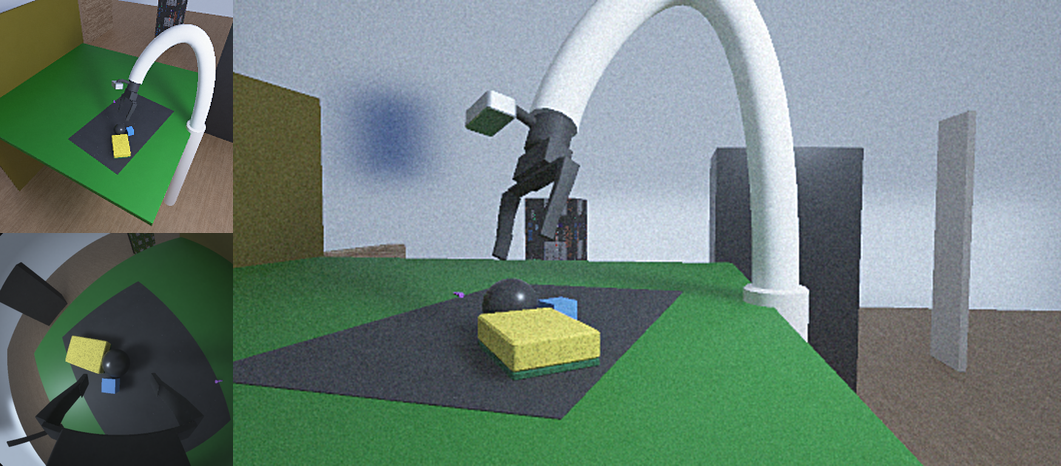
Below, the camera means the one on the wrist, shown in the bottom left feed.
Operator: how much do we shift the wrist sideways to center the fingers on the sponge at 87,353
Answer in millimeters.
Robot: For the sponge at 87,353: 74 mm to the left.
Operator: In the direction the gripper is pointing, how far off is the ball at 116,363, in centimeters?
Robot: Around 4.1 cm to go.
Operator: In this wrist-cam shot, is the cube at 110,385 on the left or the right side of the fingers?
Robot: Looks like left.
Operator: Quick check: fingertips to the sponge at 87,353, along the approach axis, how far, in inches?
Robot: That'd be 3.8 in.
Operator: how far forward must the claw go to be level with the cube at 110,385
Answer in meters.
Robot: About 0.049 m along the axis.
